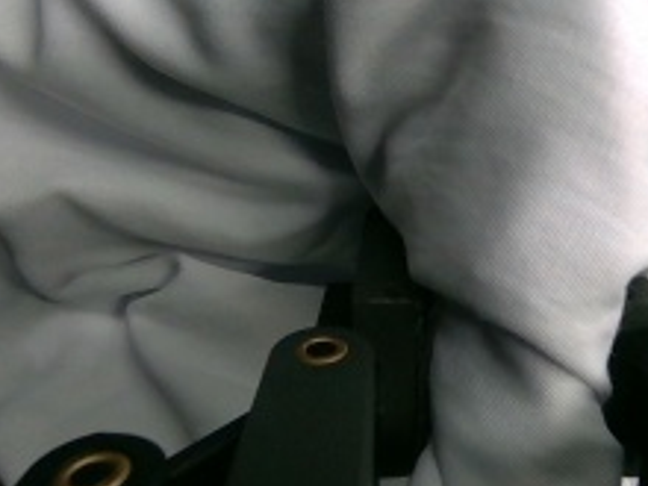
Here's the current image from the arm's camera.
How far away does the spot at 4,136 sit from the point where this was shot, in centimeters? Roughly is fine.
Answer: 12 cm
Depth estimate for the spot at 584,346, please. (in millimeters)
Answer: 72 mm
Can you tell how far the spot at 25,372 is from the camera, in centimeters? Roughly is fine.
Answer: 14 cm
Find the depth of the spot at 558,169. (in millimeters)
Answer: 72 mm
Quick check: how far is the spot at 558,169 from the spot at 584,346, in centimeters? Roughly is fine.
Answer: 2 cm
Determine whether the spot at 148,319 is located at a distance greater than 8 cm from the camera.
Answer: yes
